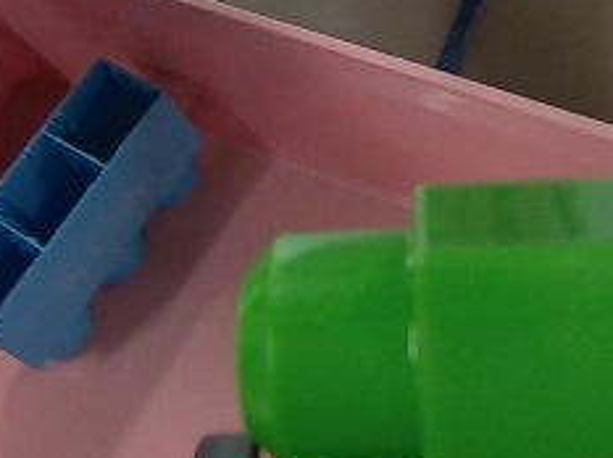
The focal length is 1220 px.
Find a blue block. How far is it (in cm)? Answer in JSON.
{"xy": [53, 235], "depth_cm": 38.6}
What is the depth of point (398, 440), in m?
0.137
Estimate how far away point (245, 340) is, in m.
0.142
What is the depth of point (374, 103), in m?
0.365
